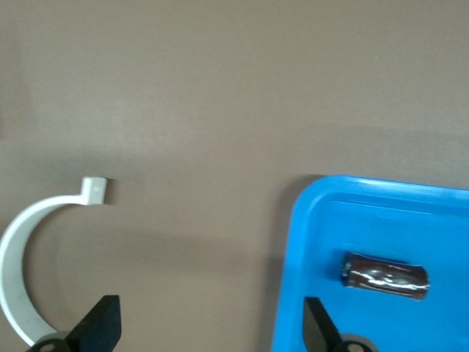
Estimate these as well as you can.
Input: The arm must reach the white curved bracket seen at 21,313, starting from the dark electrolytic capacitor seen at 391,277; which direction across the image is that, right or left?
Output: Left
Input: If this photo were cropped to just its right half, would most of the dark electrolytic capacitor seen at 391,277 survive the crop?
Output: Yes
